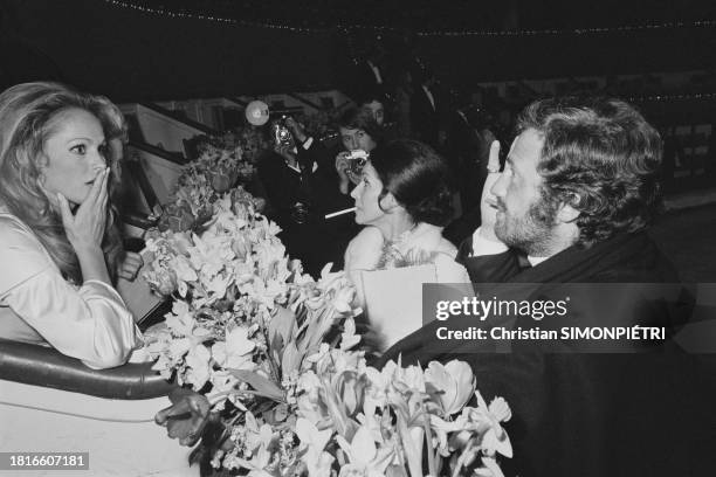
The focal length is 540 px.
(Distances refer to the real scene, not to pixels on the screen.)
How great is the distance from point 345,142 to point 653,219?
4.51 feet

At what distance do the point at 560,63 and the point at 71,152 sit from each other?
8.04 feet

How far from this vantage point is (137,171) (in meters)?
3.38

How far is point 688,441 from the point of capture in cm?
80

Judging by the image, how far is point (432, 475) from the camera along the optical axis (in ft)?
1.61

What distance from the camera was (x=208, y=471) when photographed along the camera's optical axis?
0.86m

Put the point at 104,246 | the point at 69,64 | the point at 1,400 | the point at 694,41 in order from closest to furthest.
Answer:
the point at 1,400 < the point at 104,246 < the point at 694,41 < the point at 69,64

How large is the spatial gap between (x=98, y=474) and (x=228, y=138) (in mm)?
1889

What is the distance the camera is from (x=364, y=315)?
3.48 ft

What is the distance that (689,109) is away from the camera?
239cm

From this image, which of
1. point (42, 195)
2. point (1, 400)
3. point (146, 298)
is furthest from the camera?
point (146, 298)

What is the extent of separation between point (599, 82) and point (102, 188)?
2328mm

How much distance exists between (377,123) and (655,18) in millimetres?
1420

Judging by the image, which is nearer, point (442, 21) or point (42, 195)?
point (42, 195)

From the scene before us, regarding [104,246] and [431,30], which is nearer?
[104,246]

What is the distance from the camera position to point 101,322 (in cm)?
96

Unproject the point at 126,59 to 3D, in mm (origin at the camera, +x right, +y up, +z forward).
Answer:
(-1870, 1453, 4352)

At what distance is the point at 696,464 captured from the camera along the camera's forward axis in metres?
0.81

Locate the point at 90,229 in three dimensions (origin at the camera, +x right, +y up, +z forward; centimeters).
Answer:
(-57, 2, 115)

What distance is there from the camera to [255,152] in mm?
2621

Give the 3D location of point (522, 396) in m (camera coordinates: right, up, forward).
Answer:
(0.23, -0.22, 0.75)

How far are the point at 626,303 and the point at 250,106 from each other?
252 cm

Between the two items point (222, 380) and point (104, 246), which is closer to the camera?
point (222, 380)
